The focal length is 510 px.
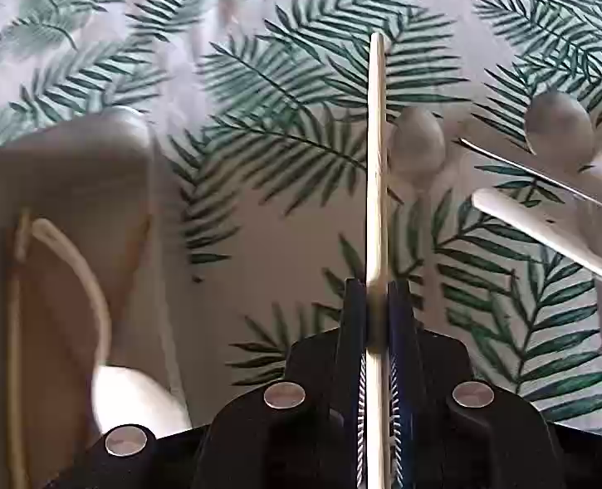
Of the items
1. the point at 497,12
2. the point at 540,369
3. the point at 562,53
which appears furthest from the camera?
the point at 497,12

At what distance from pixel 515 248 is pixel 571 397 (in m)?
0.080

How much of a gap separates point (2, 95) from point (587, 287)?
1.414 feet

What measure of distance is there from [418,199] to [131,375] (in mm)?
164

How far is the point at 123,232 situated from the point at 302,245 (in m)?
0.099

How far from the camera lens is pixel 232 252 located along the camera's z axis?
0.845 ft

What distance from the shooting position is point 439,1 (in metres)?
0.344

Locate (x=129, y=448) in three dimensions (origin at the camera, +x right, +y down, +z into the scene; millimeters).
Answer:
(-28, 33, 74)

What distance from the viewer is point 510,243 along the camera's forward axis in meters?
0.239

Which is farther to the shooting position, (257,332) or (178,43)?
(178,43)

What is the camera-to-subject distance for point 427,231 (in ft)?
0.817

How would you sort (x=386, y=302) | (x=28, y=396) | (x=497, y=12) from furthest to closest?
(x=497, y=12) → (x=28, y=396) → (x=386, y=302)

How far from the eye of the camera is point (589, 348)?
20.5cm

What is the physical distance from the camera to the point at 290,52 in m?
0.329

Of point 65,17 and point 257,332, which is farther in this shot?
point 65,17

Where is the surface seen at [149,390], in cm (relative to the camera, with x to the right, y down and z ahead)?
(-5.8, 5.6, 18.2)

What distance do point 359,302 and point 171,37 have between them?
0.317m

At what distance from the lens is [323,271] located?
0.806 ft

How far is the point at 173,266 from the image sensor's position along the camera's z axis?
21.9 centimetres

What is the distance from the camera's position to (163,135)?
30.6cm

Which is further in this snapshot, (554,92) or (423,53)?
(423,53)

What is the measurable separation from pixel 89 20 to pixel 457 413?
1.436 ft

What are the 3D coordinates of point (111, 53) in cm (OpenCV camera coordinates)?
(-15.2, -14.1, 35.9)
